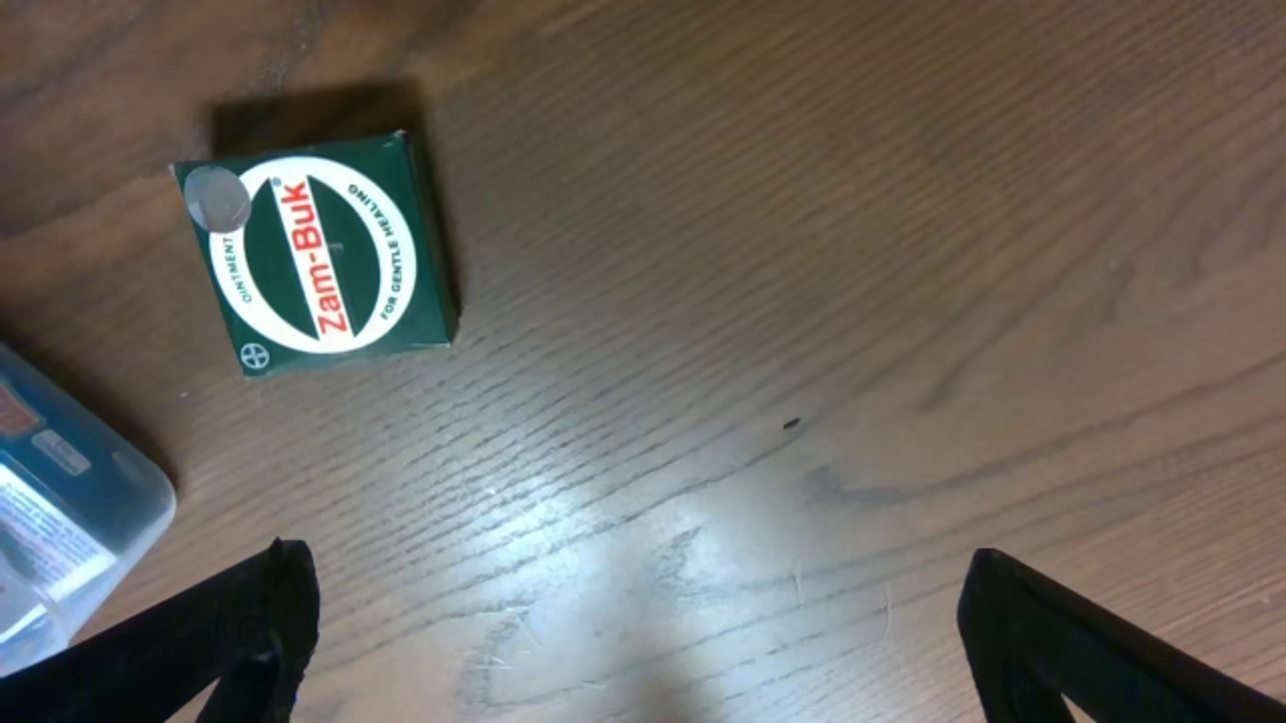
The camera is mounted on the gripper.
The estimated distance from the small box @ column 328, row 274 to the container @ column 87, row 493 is 0.110 meters.
